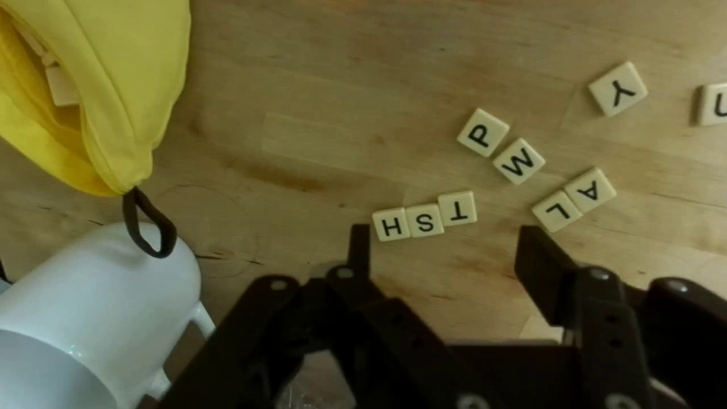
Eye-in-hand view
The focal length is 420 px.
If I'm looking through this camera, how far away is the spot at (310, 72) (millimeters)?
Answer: The camera is 204 millimeters from the spot at (310, 72).
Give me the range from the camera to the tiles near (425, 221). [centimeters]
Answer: About 23 centimeters from the camera.
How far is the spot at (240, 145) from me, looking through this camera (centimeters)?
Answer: The camera is 23 centimeters from the spot at (240, 145).
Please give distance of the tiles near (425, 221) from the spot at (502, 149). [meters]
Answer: 0.06 meters
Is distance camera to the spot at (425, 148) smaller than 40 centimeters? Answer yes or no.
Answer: Yes.
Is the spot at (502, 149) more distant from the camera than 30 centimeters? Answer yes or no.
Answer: No.
